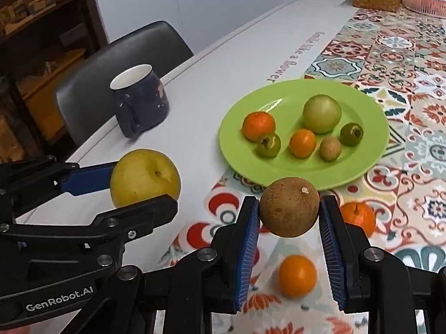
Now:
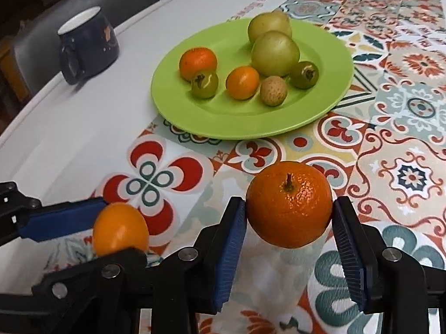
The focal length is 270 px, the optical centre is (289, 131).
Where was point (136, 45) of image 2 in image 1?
[183, 100]
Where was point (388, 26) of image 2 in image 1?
[407, 79]
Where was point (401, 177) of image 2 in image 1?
[430, 209]
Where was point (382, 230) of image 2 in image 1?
[420, 250]
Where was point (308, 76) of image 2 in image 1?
[356, 135]
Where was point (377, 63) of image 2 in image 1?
[403, 116]
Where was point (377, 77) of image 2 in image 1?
[404, 130]
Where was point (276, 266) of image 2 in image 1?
hidden
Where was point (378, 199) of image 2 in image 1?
[415, 227]
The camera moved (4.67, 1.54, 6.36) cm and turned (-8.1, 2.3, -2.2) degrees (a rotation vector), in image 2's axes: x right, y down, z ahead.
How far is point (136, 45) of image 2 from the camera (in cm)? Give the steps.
Same point in image 1: (183, 100)
Lens distortion: too large to triangulate
Estimated depth ~ 37.5 cm
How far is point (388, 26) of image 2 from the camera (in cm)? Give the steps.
Same point in image 1: (407, 79)
Lens distortion: too large to triangulate
Estimated depth ~ 38.6 cm
